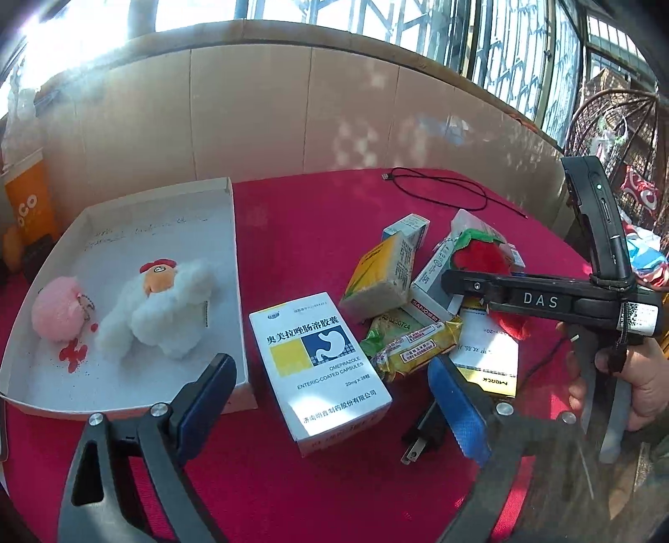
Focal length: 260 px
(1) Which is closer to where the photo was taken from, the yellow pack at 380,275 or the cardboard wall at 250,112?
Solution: The yellow pack.
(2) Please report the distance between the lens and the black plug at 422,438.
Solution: ~12.3 centimetres.
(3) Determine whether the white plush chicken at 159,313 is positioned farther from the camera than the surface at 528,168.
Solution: No.
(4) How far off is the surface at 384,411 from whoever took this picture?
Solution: ~11.7 centimetres.
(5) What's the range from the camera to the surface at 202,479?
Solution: ~10.6 centimetres.
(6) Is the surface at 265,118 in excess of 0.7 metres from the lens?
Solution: No.
